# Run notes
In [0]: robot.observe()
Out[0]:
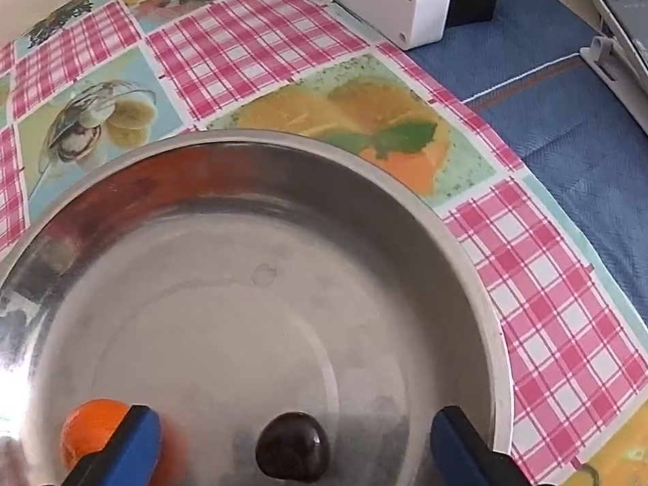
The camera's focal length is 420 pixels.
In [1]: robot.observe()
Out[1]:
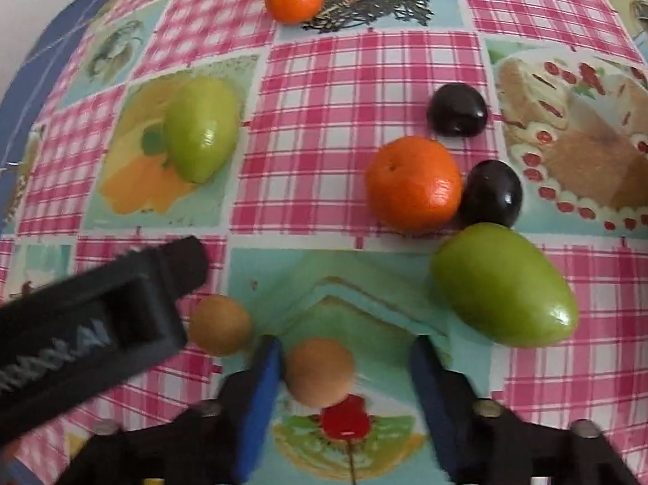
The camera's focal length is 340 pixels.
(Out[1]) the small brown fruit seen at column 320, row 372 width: 1.0 in
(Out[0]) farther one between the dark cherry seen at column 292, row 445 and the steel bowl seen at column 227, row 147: The steel bowl
